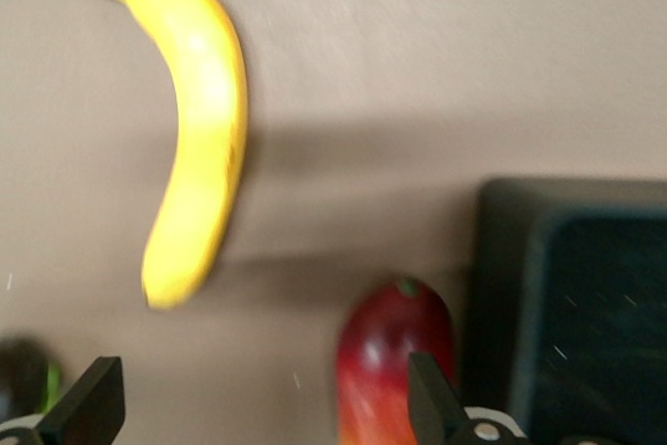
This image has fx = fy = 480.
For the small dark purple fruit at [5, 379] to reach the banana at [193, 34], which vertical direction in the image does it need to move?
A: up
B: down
A: up
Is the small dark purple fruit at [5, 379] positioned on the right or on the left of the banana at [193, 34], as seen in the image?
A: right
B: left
B: left
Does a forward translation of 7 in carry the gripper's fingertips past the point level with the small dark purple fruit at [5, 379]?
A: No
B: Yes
B: Yes
